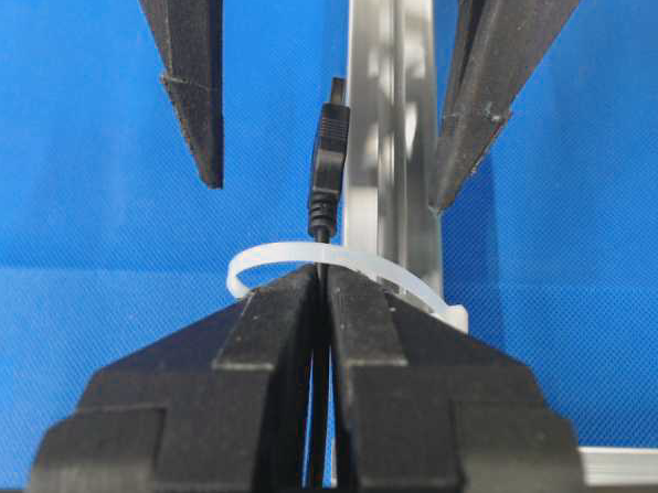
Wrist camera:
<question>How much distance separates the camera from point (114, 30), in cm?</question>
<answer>It's about 28.7 cm away.</answer>
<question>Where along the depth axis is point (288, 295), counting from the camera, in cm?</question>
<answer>I'd say 12.4 cm.</answer>
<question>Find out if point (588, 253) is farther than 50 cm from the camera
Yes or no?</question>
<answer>No.</answer>
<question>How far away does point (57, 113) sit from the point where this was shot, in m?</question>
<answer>About 0.271 m from the camera.</answer>
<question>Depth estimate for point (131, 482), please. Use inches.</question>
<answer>2.6 in, roughly.</answer>
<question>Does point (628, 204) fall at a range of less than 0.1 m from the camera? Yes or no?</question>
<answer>No.</answer>
